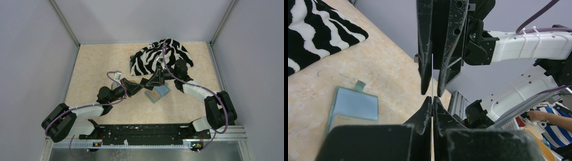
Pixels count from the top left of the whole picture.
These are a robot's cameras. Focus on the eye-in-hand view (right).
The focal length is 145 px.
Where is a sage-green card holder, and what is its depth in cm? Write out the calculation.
Pixel: (355, 107)
Opposite edges: (330, 112), (378, 99)
Size in the image = √((378 − 330)² + (112 − 99)²) = 50 px
Real size ≈ 11.3 cm
Depth = focal length × real size ÷ size in the image = 145 × 11.3 ÷ 50 = 32.8 cm
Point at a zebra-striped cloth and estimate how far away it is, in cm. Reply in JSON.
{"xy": [314, 30], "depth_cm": 38.0}
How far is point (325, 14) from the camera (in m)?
0.437
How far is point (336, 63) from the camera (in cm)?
39.0
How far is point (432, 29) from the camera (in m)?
0.185
